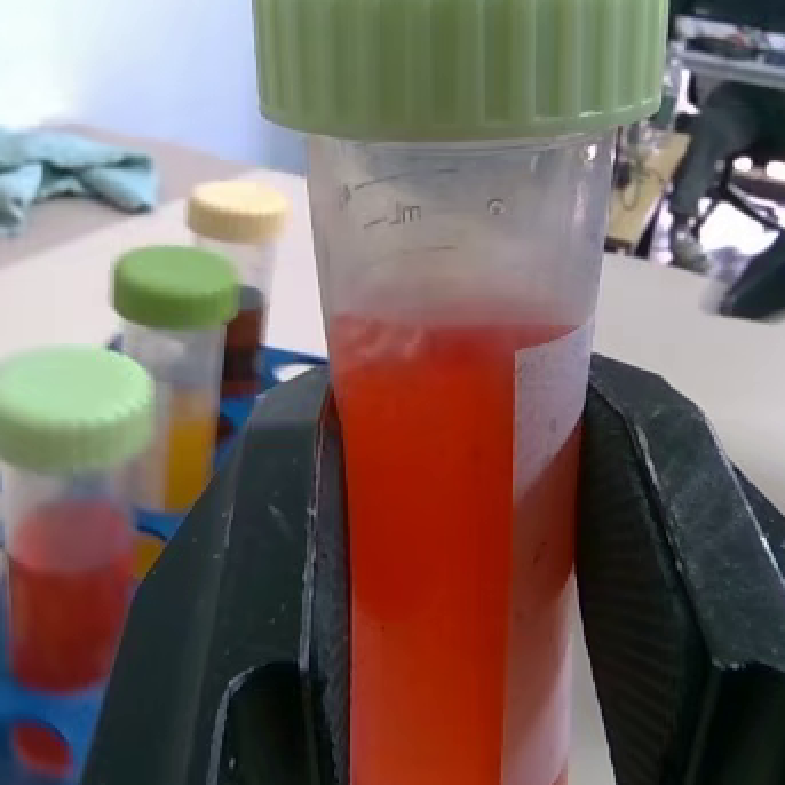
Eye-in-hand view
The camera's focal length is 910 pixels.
Towing the green cap at pixel <454, 44> and the cream ribbed cap at pixel <246, 213> away from the lens together, is the cream ribbed cap at pixel <246, 213> the trailing one?
A) yes B) no
Answer:
B
Counting items across the picture from one side, which side, right or left, should you count from for the green cap at pixel <454, 44> to be counted after the cream ribbed cap at pixel <246, 213>?
A) left B) right
Answer:
A
To shift a digital zoom from framing the cream ribbed cap at pixel <246, 213> to framing the green cap at pixel <454, 44>, which horizontal direction must the view pan in the image, right or left?
A) left B) right
Answer:
B
